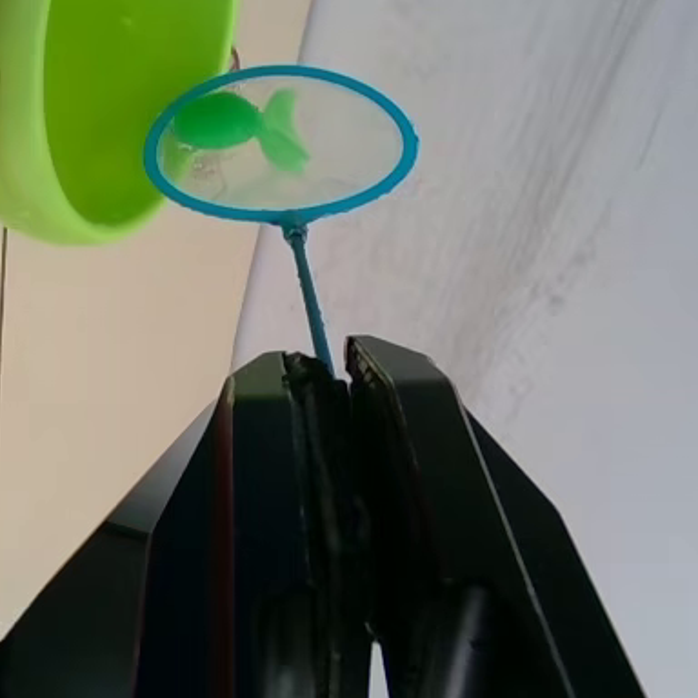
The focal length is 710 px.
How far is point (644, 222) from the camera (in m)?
0.558
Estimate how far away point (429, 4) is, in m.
0.560
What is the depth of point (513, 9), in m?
0.540
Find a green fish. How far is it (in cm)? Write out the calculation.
Location: (219, 120)
Edges: (173, 130), (295, 130)
Size in the image = 295 - 173 = 122 px
Real size ~ 3.6 cm
Distance = focal length * real size / size in the image = 710 * 3.6 / 122 = 21.0 cm
